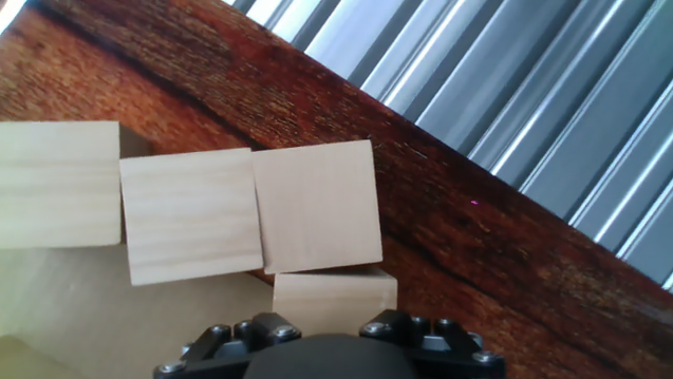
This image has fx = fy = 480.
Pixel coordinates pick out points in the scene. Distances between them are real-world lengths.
What's the distance between the spot at (79, 229) and the spot at (387, 253)? No need to be exact.
=> Somewhere around 17 cm.
Please tell me the depth of the spot at (520, 195) as seen from the camera. No need to be exact.
=> Maybe 30 cm.
how about the spot at (58, 307), is it farther than 52 cm from the camera
Yes or no?
=> no
Need depth of the spot at (163, 351) from the camera. No need to be exact.
=> The depth is 28 cm.
Camera distance of the spot at (277, 244)? No need to be exact.
=> 23 cm or so.
Depth reading at the spot at (79, 229)? No need to be exact.
=> I'd estimate 22 cm.
